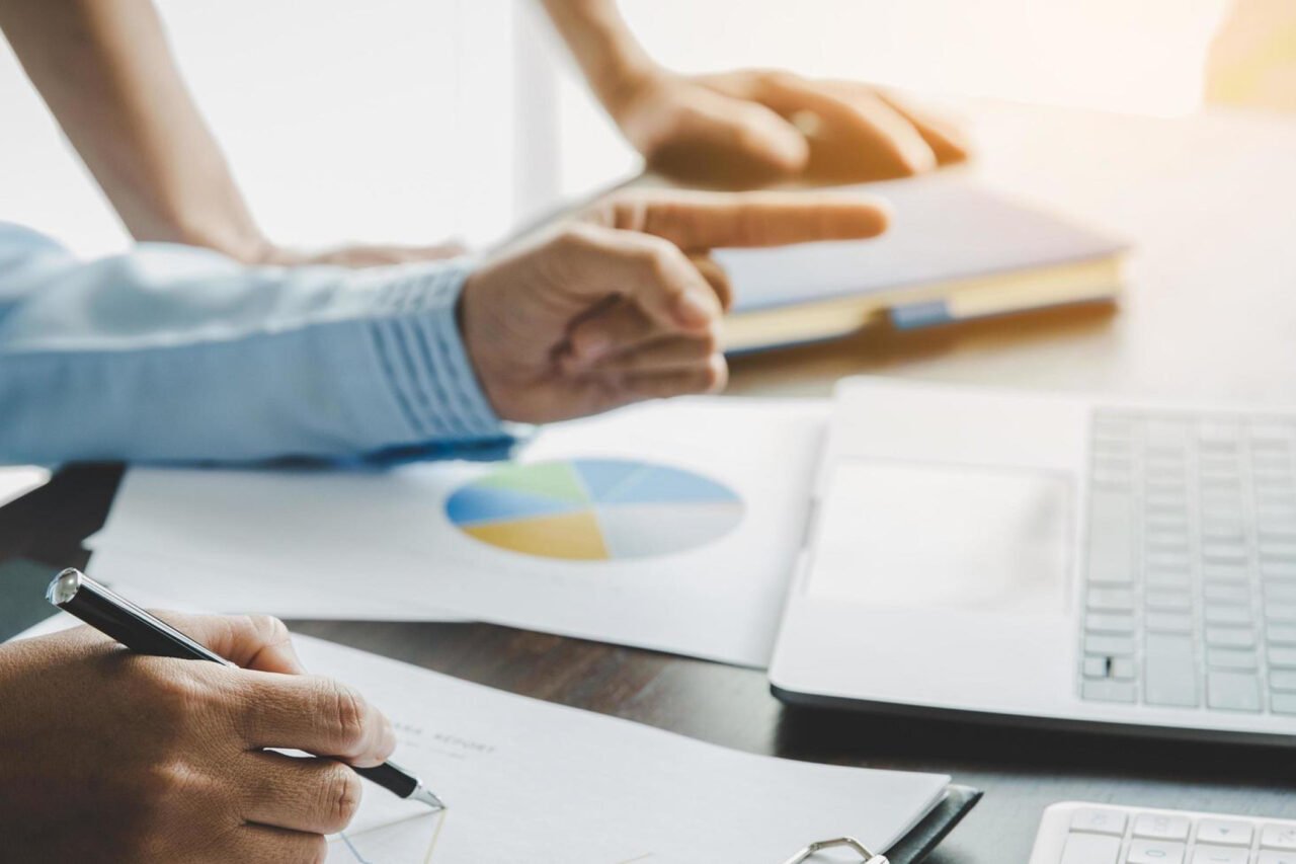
Quick check: how far is the white paper document at [504, 534] from the black pen at [181, 647] in millimeters?
=> 214 millimetres
Depth estimate for the book with yellow pages, please. In millimeters, please.
=> 1012 millimetres
What's the span of the black pen at [181, 647] along its longest direction in millimeters?
=> 130 millimetres
